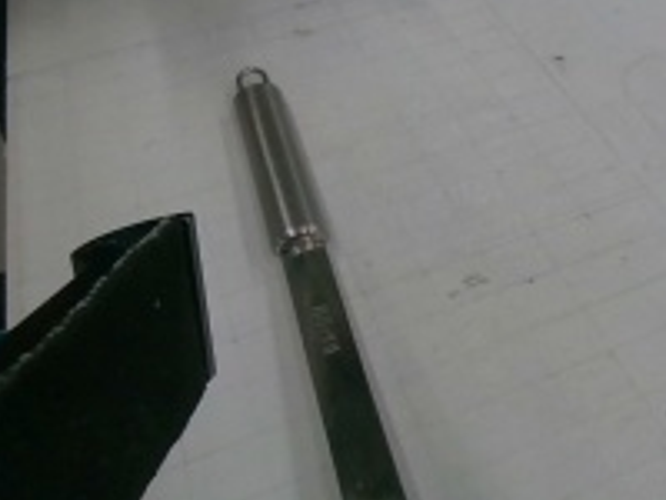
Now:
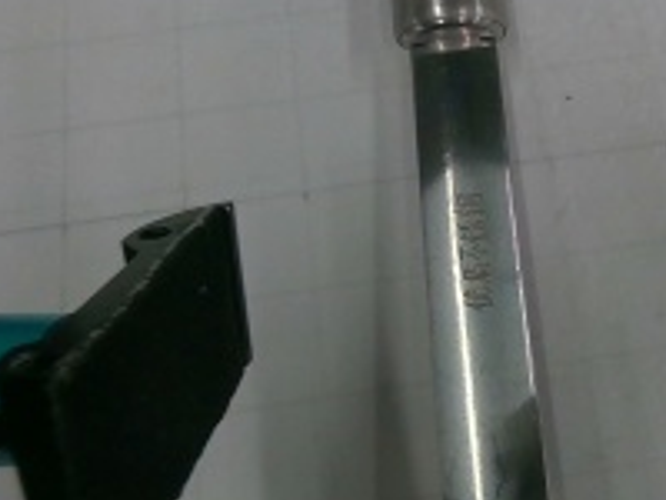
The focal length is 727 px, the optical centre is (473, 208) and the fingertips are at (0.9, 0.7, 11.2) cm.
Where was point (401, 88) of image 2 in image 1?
[279, 278]
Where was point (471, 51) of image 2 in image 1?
[312, 250]
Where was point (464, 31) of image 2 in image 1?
[306, 239]
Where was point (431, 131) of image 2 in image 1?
[297, 288]
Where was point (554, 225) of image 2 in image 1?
[372, 321]
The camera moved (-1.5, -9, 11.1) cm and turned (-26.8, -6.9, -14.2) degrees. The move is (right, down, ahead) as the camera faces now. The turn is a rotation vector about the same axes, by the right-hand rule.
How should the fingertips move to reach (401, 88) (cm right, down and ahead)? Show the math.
In image 1: (279, 278)
Lens distortion: small
With the camera's turn undone = (279, 278) rotated by (26.8, 6.9, 14.2) degrees = (392, -113)
Disparity in y = -113 - 88 = -201 px
Pixels from centre = -113 - 208 = -321 px
Depth = (focal length * move down - pixels from centre * move ahead) / disparity = (727 * (-9) - (-321) * 11.1) / (-201) = (-6543 - (-3563.1)) / (-201) = -2979.9 / (-201) = 14.8 cm
Right of the camera = (x - centre x) * depth / focal length = (401 - 473) * 14.8 / 727 = -1.5 cm
Down from the camera = (y - centre y) * depth / focal length = (88 - 208) * 14.8 / 727 = -2.4 cm
From the fingertips = (right, down, depth) - fingertips = (-1.5, -2.4, 14.8) - (0.9, 0.7, 11.2) = (-2.4, -3.1, 3.6) cm
Is that point where the fingertips would close? no
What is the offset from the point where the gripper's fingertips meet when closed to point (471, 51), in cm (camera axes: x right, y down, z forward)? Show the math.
In image 1: (312, 250)
Lens distortion: small
With the camera's turn undone = (312, 250) rotated by (26.8, 6.9, 14.2) degrees = (430, -137)
Disparity in y = -137 - 51 = -188 px
Pixels from centre = -137 - 208 = -345 px
Depth = (focal length * move down - pixels from centre * move ahead) / disparity = (727 * (-9) - (-345) * 11.1) / (-188) = (-6543 - (-3829.5)) / (-188) = -2713.5 / (-188) = 14.4 cm
Right of the camera = (x - centre x) * depth / focal length = (471 - 473) * 14.4 / 727 = 0.0 cm
Down from the camera = (y - centre y) * depth / focal length = (51 - 208) * 14.4 / 727 = -3.1 cm
From the fingertips = (right, down, depth) - fingertips = (0.0, -3.1, 14.4) - (0.9, 0.7, 11.2) = (-0.9, -3.8, 3.2) cm
Is that point where the fingertips would close? no
